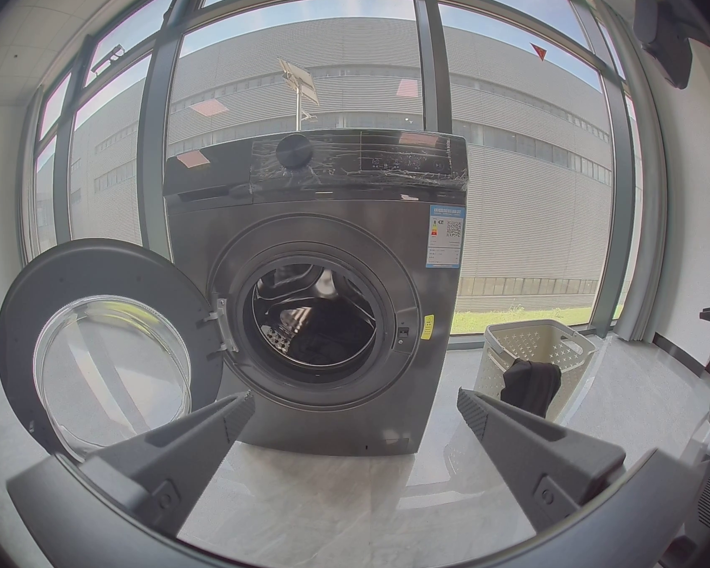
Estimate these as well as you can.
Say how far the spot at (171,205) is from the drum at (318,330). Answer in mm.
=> 483 millimetres
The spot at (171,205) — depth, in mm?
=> 347 millimetres
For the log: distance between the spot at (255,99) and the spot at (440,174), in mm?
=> 1066 millimetres
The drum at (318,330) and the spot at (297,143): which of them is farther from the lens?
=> The drum at (318,330)
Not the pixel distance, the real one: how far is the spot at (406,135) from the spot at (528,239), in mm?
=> 1047 millimetres
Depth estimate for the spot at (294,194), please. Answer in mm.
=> 342 millimetres
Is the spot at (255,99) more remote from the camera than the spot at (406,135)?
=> Yes
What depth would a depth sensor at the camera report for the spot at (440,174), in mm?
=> 323 millimetres
